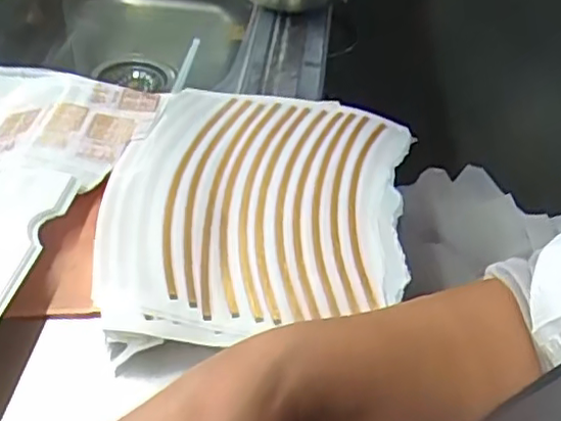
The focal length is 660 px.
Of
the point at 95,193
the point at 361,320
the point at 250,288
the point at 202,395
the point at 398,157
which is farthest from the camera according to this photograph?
the point at 398,157

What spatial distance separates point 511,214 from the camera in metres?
1.13

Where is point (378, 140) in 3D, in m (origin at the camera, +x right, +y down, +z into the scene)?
(0.079, -0.057, 0.537)

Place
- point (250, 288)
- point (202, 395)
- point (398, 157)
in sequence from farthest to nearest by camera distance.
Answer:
point (398, 157)
point (250, 288)
point (202, 395)

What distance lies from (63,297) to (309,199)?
0.18m

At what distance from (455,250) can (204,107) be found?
2.105 feet

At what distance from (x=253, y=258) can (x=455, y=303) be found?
0.510 ft

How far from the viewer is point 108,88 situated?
0.57 meters

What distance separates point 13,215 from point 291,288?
190mm

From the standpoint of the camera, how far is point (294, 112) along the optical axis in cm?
56.0

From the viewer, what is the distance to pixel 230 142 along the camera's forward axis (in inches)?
20.24

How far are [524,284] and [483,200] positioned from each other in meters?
0.80

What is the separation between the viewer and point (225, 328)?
1.293 ft

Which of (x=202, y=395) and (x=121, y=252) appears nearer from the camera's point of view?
(x=202, y=395)

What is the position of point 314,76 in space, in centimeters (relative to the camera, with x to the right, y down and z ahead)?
(3.2, -12.9, 63.5)

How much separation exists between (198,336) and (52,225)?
0.419 feet

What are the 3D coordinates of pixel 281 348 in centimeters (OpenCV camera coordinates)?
(0.0, 5.6, 26.6)

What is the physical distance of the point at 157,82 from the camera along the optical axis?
0.80 meters

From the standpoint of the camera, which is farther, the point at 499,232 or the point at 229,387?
the point at 499,232

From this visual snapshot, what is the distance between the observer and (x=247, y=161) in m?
0.50

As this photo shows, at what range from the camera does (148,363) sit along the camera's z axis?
389mm

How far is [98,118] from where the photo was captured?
54.3 cm

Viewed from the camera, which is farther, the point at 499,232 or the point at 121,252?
the point at 499,232
